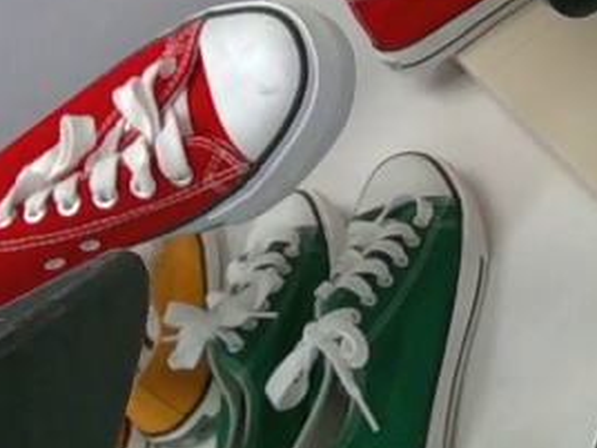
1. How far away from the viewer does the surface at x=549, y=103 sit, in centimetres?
I'd say 53.6 centimetres.
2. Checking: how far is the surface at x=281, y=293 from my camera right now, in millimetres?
Somewhere near 541 millimetres.
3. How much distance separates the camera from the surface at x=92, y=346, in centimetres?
Looks like 13.2 centimetres.
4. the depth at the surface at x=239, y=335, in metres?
The depth is 0.510 metres.
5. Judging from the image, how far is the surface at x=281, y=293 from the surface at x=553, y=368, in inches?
Close to 6.7 inches.
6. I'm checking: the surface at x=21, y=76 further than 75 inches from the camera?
No.
